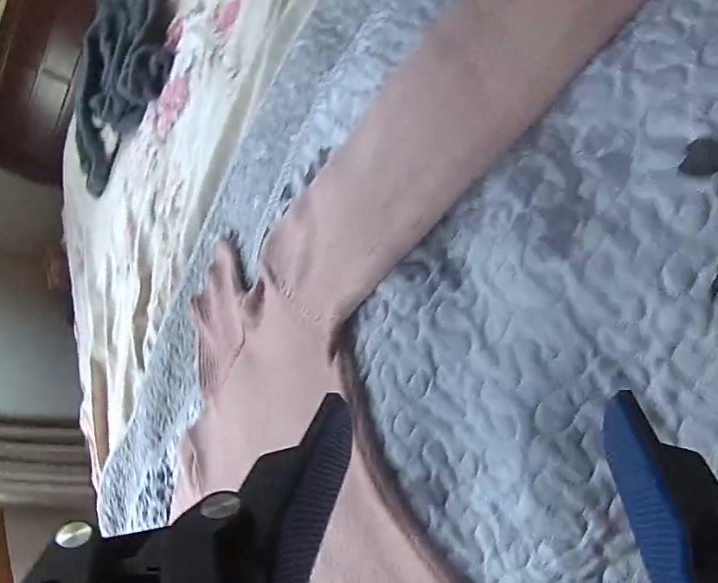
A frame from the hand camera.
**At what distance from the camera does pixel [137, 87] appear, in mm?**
1102 millimetres

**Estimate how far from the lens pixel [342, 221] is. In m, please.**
0.447 metres

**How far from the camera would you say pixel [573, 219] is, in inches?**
10.5 inches

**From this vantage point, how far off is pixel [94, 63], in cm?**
130.4 centimetres

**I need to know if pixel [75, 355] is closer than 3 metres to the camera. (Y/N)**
Y

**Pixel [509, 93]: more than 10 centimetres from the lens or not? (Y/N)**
Y

